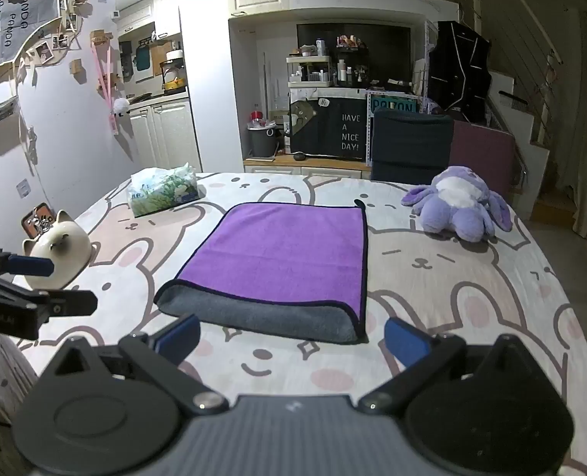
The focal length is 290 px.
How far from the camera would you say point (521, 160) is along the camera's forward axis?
1.694 metres

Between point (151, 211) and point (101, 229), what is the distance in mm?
147

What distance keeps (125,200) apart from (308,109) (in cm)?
175.7

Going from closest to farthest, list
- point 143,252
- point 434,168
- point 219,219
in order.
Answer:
point 143,252, point 219,219, point 434,168

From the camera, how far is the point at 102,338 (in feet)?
1.110

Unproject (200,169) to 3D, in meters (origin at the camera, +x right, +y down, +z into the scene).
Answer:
(-0.881, -0.655, 2.567)

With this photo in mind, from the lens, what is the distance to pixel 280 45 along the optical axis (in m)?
2.135

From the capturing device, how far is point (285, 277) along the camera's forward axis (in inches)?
17.11

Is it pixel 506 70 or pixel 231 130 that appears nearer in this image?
pixel 506 70

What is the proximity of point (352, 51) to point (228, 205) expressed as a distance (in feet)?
6.041

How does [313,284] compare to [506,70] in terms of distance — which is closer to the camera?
[313,284]

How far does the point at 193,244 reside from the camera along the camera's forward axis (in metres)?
0.528

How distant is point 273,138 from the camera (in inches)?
92.52

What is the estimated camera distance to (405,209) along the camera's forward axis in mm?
597

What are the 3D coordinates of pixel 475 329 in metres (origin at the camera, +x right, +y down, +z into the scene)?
(0.254, 0.124, 0.325)

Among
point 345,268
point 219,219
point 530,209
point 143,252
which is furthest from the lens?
point 530,209

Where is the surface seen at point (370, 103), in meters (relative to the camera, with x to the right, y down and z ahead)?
(0.564, -1.001, 1.902)

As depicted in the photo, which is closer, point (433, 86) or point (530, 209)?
point (433, 86)

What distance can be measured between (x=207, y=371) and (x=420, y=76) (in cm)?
226.6

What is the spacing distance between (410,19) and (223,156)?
1.963 metres

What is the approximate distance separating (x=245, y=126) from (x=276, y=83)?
0.533m

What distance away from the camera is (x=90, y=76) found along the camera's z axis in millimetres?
847

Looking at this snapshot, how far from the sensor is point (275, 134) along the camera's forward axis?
236.7 cm
